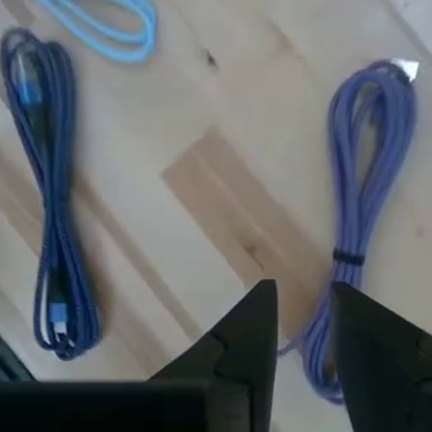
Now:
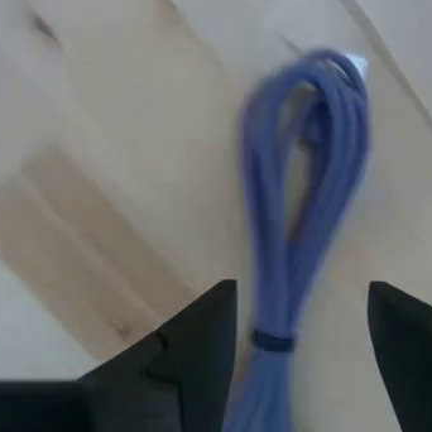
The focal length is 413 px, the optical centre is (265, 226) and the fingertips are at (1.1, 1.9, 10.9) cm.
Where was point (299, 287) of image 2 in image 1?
[365, 225]
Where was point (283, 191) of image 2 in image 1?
[356, 159]
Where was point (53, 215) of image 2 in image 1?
[210, 172]
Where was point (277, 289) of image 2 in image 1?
[350, 225]
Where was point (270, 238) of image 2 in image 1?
[347, 192]
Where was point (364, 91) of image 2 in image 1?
[412, 86]
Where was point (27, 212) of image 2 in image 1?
[195, 171]
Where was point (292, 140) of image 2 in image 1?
[362, 124]
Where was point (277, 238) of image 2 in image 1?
[351, 193]
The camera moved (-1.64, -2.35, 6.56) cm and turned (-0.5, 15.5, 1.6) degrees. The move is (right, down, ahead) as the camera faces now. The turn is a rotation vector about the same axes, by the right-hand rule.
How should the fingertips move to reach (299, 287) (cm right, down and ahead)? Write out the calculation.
Same point in image 1: (365, 225)
Lens distortion: small
Without the rotation = (365, 225) rotated by (0.5, -15.5, -1.6) degrees = (251, 220)
Disparity in y = 220 - 287 = -67 px
Pixels from centre = 220 - 226 = -6 px
Depth = (focal length * move down - pixels from centre * move ahead) / disparity = (413 * (-2.35) - (-6) * 6.56) / (-67) = (-970.55 - (-39.36)) / (-67) = -931.19 / (-67) = 13.9 cm
Right of the camera = (x - centre x) * depth / focal length = (299 - 265) * 13.9 / 413 = 1.1 cm
Down from the camera = (y - centre y) * depth / focal length = (287 - 226) * 13.9 / 413 = 2.1 cm
From the fingertips = (right, down, depth) - fingertips = (1.1, 2.1, 13.9) - (1.1, 1.9, 10.9) = (0.0, 0.2, 3.0) cm
Is that point where the fingertips would close? no
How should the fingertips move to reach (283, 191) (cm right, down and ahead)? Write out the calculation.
Same point in image 1: (356, 159)
Lens distortion: small
Without the rotation = (356, 159) rotated by (0.5, -15.5, -1.6) degrees = (241, 156)
Disparity in x = 241 - 283 = -42 px
Pixels from centre = 241 - 265 = -24 px
Depth = (focal length * move right - pixels from centre * move ahead) / disparity = (413 * (-1.64) - (-24) * 6.56) / (-42) = (-677.32 - (-157.44)) / (-42) = -519.88 / (-42) = 12.4 cm
Right of the camera = (x - centre x) * depth / focal length = (283 - 265) * 12.4 / 413 = 0.5 cm
Down from the camera = (y - centre y) * depth / focal length = (191 - 226) * 12.4 / 413 = -1.1 cm
From the fingertips = (right, down, depth) - fingertips = (0.5, -1.1, 12.4) - (1.1, 1.9, 10.9) = (-0.6, -3.0, 1.5) cm
Is that point where the fingertips would close? no
